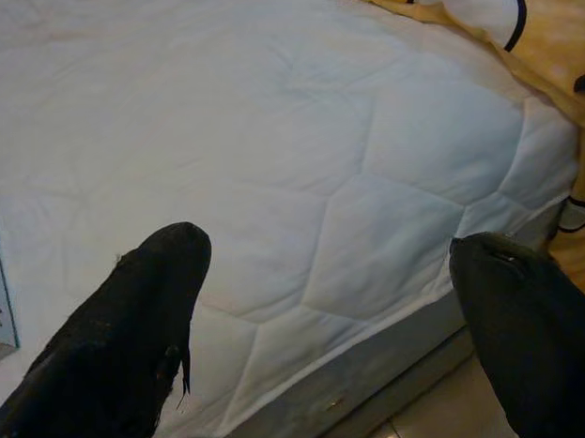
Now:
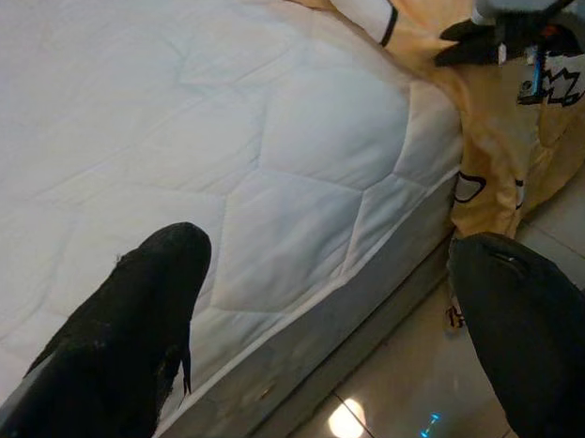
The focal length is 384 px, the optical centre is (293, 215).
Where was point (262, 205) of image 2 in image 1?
[362, 210]
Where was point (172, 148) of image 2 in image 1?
[276, 147]
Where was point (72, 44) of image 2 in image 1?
[187, 48]
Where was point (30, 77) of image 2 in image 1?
[148, 76]
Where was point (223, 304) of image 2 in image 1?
[314, 303]
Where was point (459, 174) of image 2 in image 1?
[568, 200]
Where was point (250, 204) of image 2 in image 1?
[350, 207]
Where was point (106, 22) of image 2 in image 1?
[219, 29]
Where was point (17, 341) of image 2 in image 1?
hidden
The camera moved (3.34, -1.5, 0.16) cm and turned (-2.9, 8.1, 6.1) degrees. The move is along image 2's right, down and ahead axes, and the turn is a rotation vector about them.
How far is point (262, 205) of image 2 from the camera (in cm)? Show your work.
Same point in image 1: (362, 210)
Lens distortion: small
Without the rotation = (362, 210) rotated by (2.9, -8.1, -6.1) degrees = (305, 186)
Shift in x = 305 − 262 = 43 px
Pixels from centre = 305 − 293 = 12 px
Depth = (focal length × move right − pixels from centre × move ahead) / shift = (384 × 3.34 − 12 × 0.16) / 43 = (1282.56 − 1.92) / 43 = 1280.64 / 43 = 29.8 cm
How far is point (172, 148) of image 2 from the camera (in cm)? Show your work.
Same point in image 1: (276, 147)
Lens distortion: small
Without the rotation = (276, 147) rotated by (2.9, -8.1, -6.1) degrees = (212, 131)
Shift in x = 212 − 172 = 40 px
Pixels from centre = 212 − 293 = -81 px
Depth = (focal length × move right − pixels from centre × move ahead) / shift = (384 × 3.34 − (-81) × 0.16) / 40 = (1282.56 − (-12.96)) / 40 = 1295.52 / 40 = 32.4 cm
